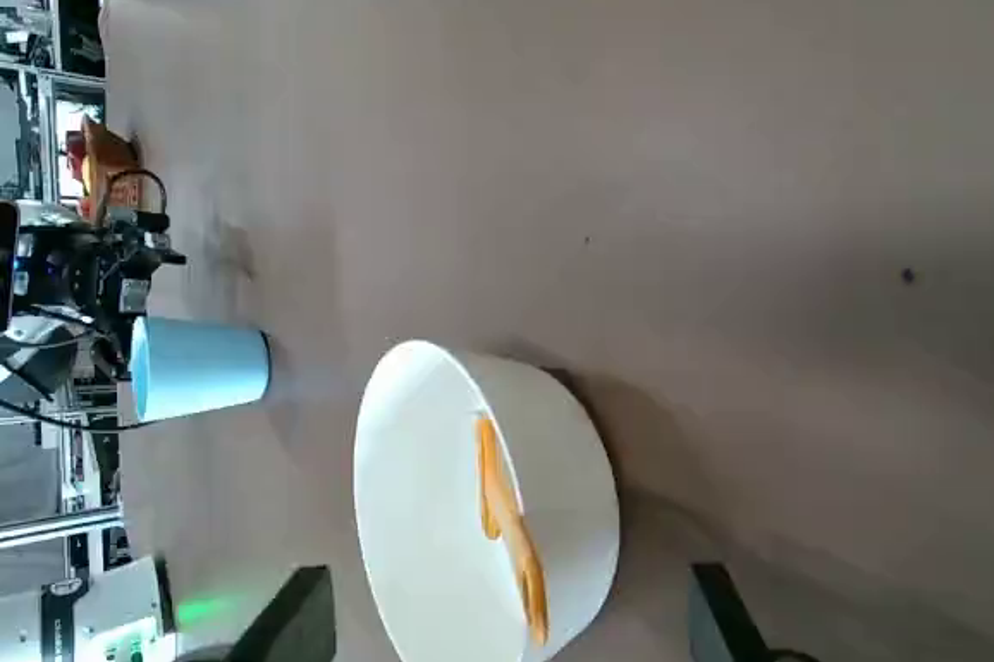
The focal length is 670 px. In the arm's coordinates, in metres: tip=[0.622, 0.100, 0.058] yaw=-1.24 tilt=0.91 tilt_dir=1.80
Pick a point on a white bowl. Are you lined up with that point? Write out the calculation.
White bowl: at (444, 590)
Where the gripper would land, going straight down: (684, 522)
Gap right in the image ≈ -0.092 m
Gap up in the image ≈ -0.042 m
Image right, in the arm's axes = (cos(yaw), sin(yaw)) = (cos(-1.24), sin(-1.24)) = (0.325, -0.946)
Image up, in the arm's axes = (-sin(yaw), cos(yaw)) = (0.946, 0.325)
Move = gap right × image right + gap up × image up = -0.092 × (0.325, -0.946) + (-0.042) × (0.946, 0.325) = (-0.070, 0.073) m
Goal = tip + move = (0.622, 0.100) + (-0.070, 0.073) = (0.552, 0.173) m
Distance to move = √((-0.070)² + 0.073²) = 0.101 m
Lined up (within 0.02 m)? 0.101 ≥ 0.02, so no
